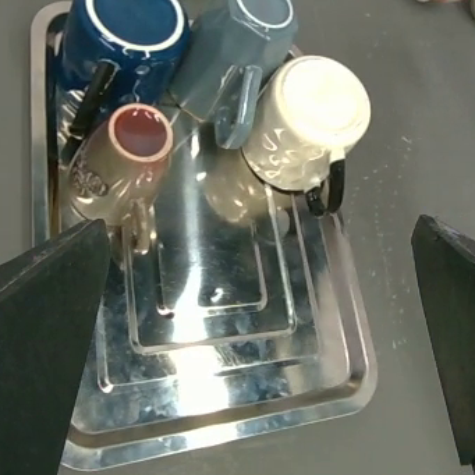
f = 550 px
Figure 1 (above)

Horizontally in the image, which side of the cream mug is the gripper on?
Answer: left
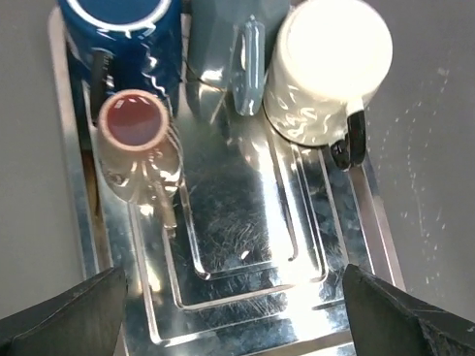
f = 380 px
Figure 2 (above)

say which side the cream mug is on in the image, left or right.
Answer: right
